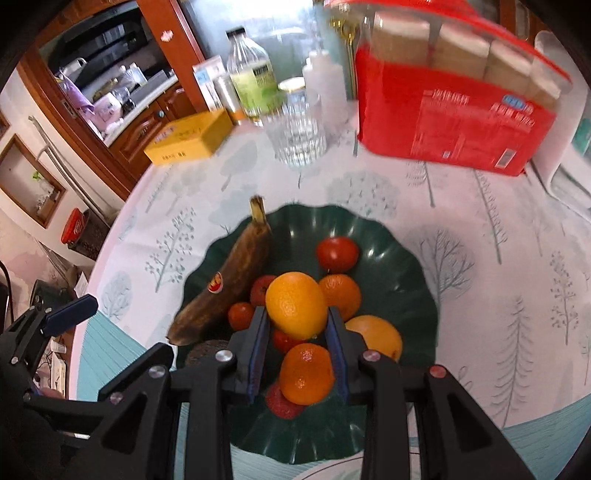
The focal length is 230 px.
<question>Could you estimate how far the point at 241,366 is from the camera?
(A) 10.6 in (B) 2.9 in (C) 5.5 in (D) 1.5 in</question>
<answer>B</answer>
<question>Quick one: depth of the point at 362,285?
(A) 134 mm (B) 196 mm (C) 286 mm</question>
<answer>B</answer>
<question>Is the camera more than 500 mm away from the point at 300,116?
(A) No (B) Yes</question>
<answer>A</answer>
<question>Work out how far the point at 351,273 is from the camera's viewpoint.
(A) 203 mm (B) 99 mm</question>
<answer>A</answer>
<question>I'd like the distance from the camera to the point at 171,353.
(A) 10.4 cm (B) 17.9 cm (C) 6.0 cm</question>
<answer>A</answer>
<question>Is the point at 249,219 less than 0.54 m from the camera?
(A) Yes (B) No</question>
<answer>A</answer>
